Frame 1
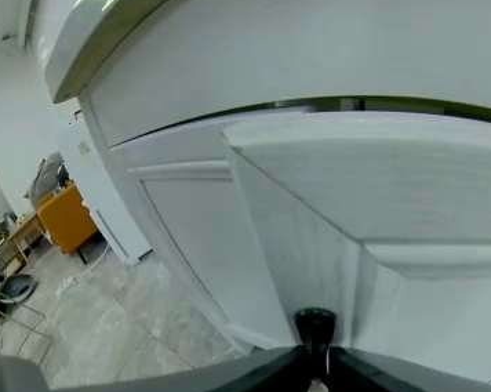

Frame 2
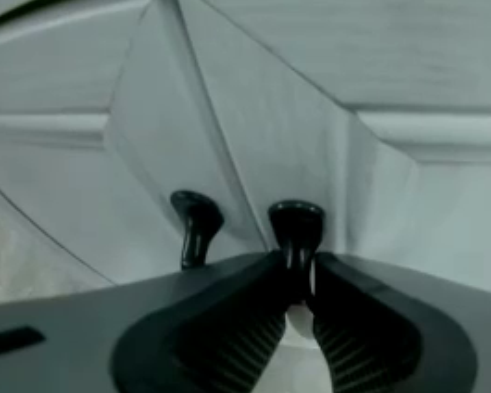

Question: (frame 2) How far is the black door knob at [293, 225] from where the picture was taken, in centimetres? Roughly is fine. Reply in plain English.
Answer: Measured from the camera, the black door knob at [293, 225] is 11 centimetres away.

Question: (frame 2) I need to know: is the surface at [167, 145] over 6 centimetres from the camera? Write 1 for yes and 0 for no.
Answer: 1

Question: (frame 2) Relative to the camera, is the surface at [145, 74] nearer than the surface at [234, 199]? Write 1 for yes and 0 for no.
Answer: 1

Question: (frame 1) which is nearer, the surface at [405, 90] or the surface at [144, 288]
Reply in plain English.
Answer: Of the two, the surface at [405, 90] and the surface at [144, 288], the one nearest the camera is the surface at [405, 90].

